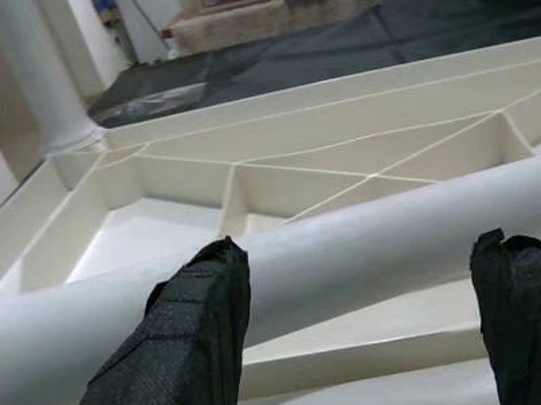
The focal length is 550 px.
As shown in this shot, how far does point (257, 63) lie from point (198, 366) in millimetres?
639

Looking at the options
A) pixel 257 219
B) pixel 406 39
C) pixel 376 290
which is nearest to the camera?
pixel 376 290

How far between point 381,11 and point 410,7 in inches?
1.57

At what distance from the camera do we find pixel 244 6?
104.2 cm

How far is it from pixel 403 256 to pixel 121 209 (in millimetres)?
269

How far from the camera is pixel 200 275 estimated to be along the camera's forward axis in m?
0.09

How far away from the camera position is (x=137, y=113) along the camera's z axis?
1.826 feet

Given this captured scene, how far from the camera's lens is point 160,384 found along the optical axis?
0.07 metres

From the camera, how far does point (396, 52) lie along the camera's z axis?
586 mm

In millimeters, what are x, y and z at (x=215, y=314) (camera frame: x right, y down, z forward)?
(-8, 17, 82)

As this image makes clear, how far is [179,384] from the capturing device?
66mm

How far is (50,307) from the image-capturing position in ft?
0.52

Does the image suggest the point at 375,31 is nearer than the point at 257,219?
No

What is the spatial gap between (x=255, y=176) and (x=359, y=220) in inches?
6.39

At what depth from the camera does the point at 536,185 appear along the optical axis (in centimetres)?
15.5

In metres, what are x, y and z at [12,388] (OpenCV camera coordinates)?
(-0.070, 0.051, 0.154)

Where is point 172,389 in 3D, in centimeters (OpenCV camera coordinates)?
(-1.1, 2.2, 6.5)

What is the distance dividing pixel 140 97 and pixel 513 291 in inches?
23.62

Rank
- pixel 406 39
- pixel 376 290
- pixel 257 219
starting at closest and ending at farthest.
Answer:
pixel 376 290
pixel 257 219
pixel 406 39

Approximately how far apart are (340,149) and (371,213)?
15.8cm

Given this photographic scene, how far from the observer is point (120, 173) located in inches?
15.06

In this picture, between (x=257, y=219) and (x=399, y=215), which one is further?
(x=257, y=219)

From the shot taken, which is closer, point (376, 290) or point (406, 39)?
point (376, 290)
